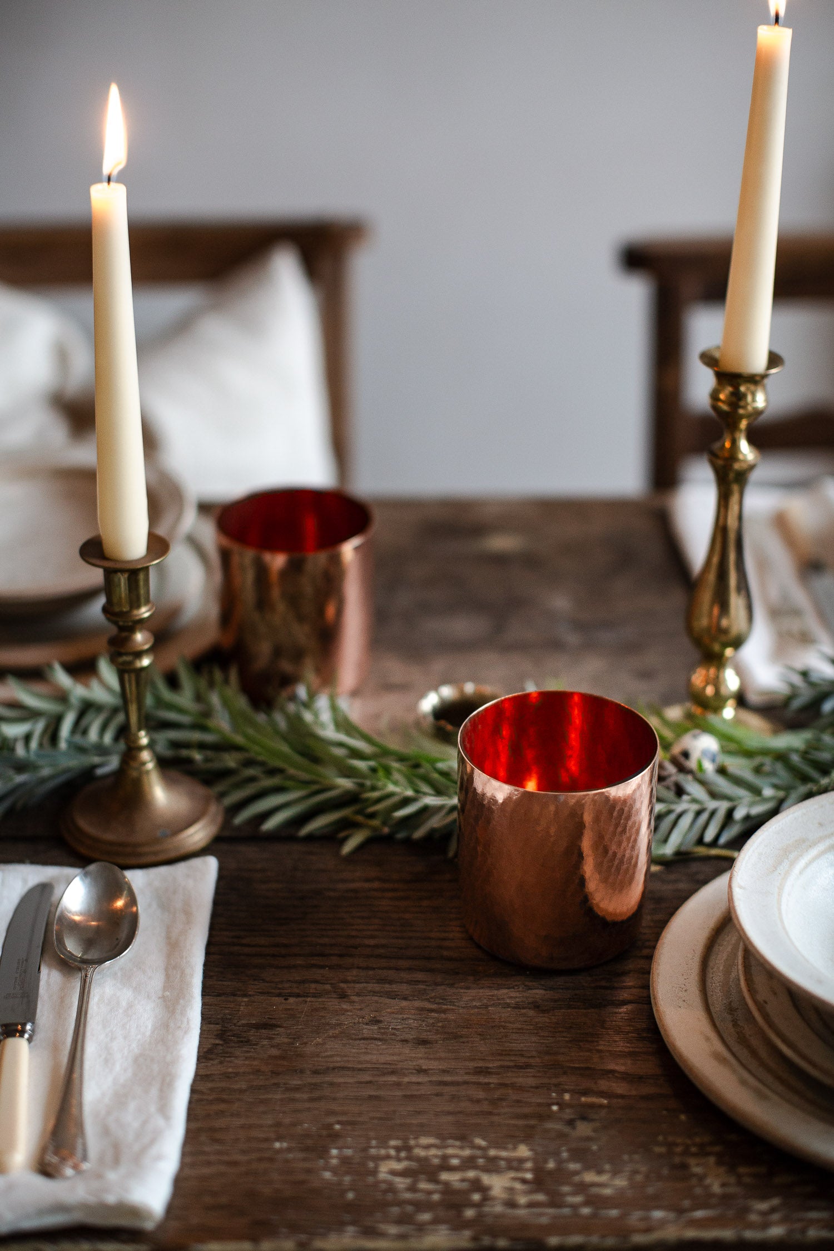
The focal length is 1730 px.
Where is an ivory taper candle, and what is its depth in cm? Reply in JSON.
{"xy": [117, 361], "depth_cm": 76.0}
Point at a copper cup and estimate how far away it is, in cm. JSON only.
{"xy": [555, 826], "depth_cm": 73.3}
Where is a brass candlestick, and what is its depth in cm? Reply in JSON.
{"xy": [726, 546], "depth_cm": 90.4}
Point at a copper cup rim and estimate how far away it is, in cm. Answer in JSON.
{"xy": [558, 693], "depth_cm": 82.8}
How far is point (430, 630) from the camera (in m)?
1.083
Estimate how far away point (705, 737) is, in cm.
86.8
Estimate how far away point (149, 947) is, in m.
0.769
